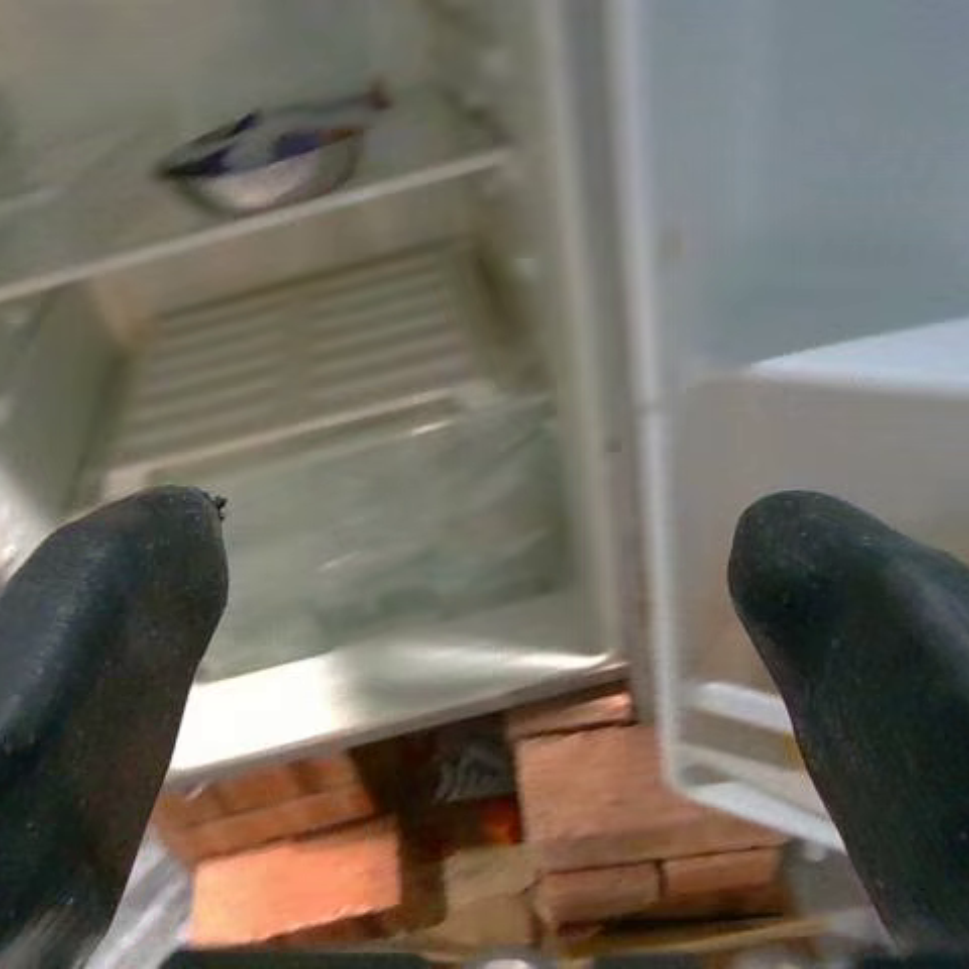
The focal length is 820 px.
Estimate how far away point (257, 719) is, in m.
0.731
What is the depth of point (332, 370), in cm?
65.7
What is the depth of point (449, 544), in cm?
70.8
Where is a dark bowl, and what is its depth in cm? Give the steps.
Location: (263, 162)
Edge pixels: (168, 181), (365, 138)
Size in pixels = √((365 − 168)² + (181 − 138)²) = 202 px
True size ≈ 12.6 cm
Depth = focal length × true size / size in pixels = 820 × 12.6 / 202 = 51.1 cm
